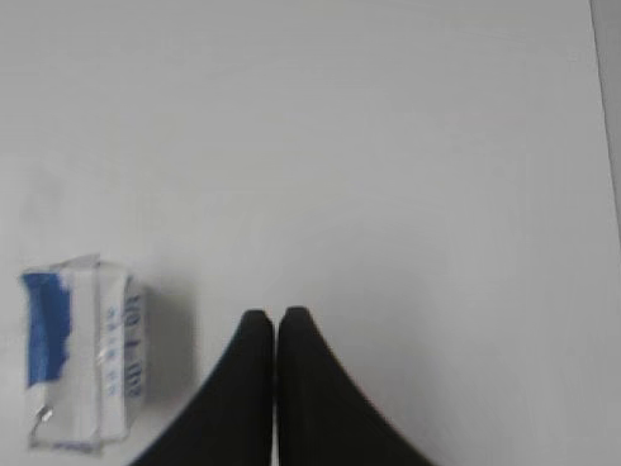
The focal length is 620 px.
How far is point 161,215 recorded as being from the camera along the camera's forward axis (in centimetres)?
32.4

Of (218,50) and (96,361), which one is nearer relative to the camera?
(96,361)

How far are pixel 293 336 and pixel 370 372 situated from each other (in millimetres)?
245

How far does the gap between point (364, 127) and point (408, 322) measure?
4.45 inches

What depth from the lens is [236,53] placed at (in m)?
0.343

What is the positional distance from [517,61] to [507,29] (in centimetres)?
2.0

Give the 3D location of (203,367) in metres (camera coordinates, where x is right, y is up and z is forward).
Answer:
(-0.055, -0.070, 0.320)

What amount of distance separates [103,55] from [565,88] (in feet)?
0.897

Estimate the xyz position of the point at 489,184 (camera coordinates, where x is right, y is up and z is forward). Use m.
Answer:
(0.105, 0.029, 0.371)

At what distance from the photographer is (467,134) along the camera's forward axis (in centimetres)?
37.1

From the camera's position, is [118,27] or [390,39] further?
[390,39]

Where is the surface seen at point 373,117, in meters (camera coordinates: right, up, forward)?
(0.036, 0.067, 0.358)

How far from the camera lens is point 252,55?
345mm

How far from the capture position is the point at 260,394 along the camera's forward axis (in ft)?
0.290

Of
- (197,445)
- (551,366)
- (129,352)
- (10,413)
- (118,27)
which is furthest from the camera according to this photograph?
(551,366)

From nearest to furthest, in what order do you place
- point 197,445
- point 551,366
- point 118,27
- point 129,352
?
point 197,445 → point 129,352 → point 118,27 → point 551,366

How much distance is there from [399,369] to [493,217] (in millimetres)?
105

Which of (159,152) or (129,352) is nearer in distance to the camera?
(129,352)

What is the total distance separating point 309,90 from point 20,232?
171 millimetres

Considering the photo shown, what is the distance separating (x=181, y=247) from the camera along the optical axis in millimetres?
324

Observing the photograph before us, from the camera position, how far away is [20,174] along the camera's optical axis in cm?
30.9

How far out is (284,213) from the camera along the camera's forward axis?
340mm

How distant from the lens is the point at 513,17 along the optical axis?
1.272 feet
